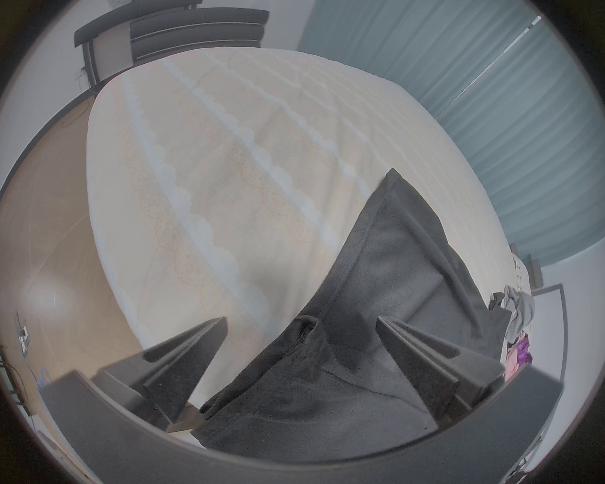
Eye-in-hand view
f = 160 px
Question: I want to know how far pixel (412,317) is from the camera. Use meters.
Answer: Estimated at 0.133 m.

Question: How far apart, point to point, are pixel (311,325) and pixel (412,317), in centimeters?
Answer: My estimate is 10.8 cm.

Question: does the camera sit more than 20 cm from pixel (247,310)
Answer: Nope

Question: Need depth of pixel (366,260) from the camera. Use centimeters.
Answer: Roughly 13.3 cm.

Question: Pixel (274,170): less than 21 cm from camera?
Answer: Yep

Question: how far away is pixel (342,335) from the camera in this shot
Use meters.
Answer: The depth is 0.105 m.

